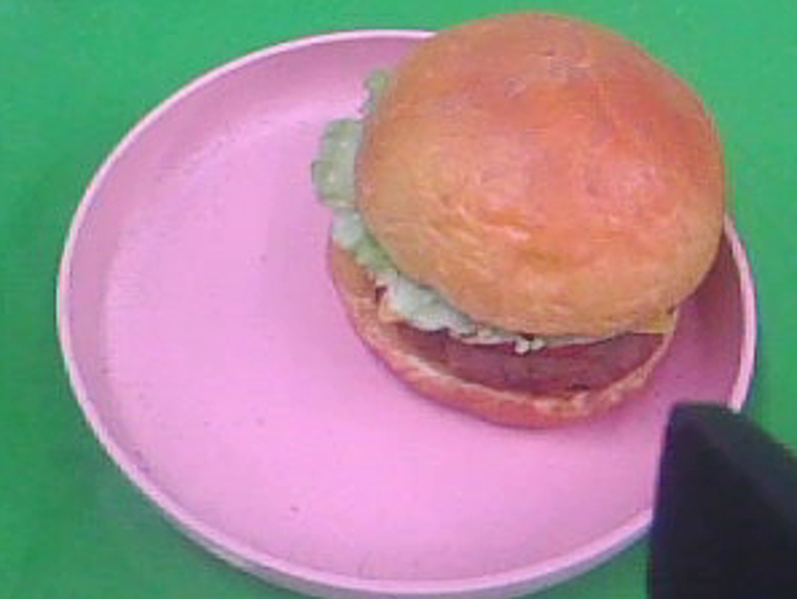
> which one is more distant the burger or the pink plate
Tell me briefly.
Looks like the pink plate.
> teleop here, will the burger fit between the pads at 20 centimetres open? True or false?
True
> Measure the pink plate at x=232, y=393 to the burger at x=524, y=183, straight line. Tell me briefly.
Approximately 12.2 centimetres.
